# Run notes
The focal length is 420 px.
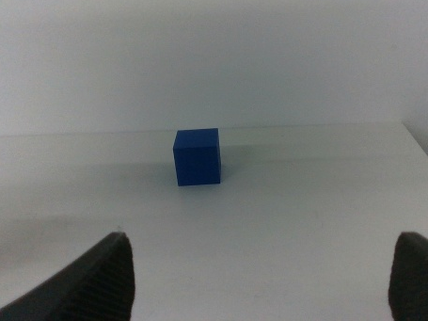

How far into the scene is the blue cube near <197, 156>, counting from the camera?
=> The blue cube near <197, 156> sits 48.9 centimetres from the camera.
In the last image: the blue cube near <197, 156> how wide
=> The blue cube near <197, 156> has a width of 5.2 centimetres.
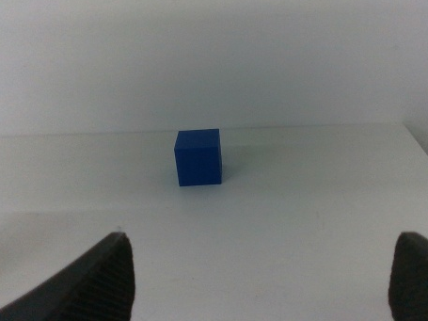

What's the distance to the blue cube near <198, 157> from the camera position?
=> In this image, the depth of the blue cube near <198, 157> is roughly 49.0 centimetres.
